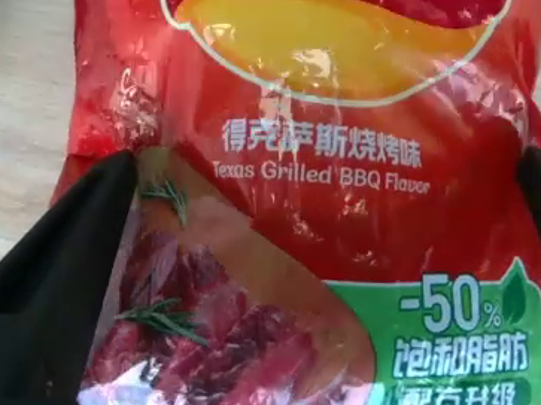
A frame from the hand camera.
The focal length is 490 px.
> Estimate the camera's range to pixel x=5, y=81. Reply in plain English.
Around 6.8 inches.
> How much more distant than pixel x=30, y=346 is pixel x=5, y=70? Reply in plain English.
About 3.8 inches further away.
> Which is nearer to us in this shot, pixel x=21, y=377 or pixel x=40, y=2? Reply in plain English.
Pixel x=21, y=377 is the nearer one.
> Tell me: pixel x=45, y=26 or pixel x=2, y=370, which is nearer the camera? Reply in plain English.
It looks like pixel x=2, y=370 is nearer.
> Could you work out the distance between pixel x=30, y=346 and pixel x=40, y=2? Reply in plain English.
Approximately 5.7 inches.
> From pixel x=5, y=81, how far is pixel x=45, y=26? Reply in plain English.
About 0.9 inches.
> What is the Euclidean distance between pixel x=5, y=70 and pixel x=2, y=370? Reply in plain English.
Looks like 5.3 inches.
